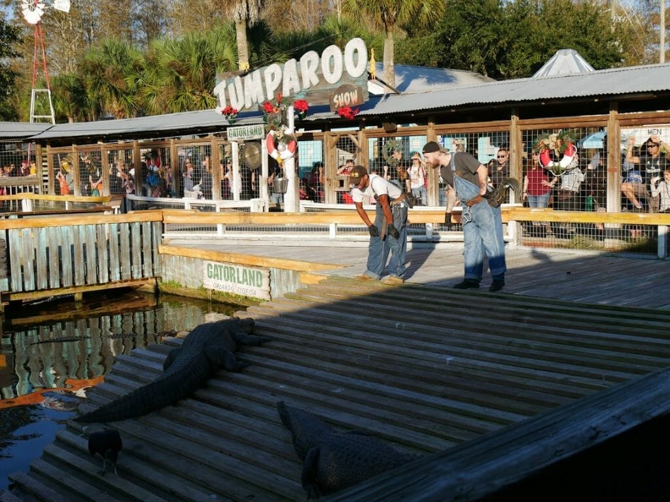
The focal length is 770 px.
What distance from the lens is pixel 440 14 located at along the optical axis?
950 inches

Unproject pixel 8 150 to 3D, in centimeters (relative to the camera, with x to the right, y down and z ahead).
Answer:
(-1220, -377, 2881)

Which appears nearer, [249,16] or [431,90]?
[431,90]

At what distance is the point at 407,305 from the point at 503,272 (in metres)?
1.08

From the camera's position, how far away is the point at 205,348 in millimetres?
6926

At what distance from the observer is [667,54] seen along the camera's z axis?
47219 millimetres

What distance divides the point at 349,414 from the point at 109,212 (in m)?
14.4

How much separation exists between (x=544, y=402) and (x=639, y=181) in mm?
8894

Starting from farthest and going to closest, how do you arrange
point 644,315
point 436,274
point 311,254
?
point 311,254 → point 436,274 → point 644,315

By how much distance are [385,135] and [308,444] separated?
13.2 m

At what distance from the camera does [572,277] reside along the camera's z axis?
9.10 m

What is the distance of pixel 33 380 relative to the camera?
9.60m

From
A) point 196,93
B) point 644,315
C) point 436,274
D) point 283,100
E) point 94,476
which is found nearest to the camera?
point 94,476

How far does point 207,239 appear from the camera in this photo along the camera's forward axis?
49.2ft

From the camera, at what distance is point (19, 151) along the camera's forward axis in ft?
94.9

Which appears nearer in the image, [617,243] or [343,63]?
[617,243]

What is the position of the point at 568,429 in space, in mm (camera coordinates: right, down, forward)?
(408, 312, 1350)

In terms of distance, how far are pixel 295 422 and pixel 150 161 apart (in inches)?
745

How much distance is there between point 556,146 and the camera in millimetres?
14086

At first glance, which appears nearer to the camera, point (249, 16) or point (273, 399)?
point (273, 399)

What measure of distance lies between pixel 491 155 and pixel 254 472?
12.0 m

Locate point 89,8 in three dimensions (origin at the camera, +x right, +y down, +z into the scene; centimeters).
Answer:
(-1855, -1835, 5828)

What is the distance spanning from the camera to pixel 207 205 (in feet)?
62.8
